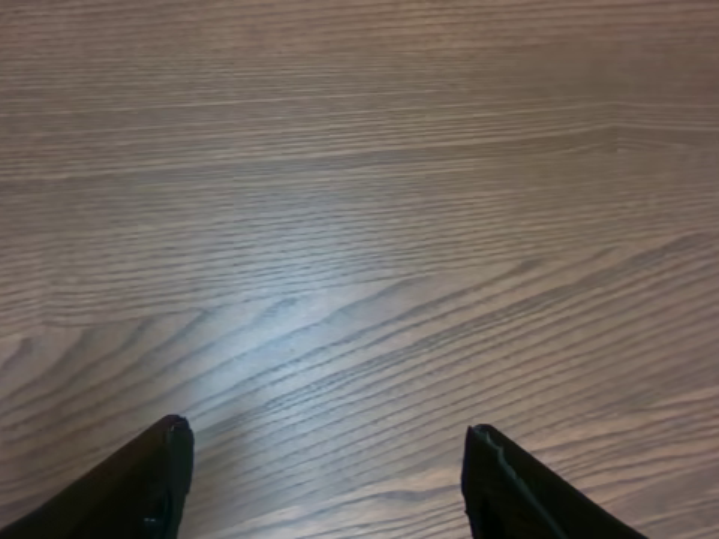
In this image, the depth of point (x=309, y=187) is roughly 0.321m.
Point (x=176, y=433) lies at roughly 0.084m from the camera.
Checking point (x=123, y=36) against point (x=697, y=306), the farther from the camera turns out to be point (x=697, y=306).
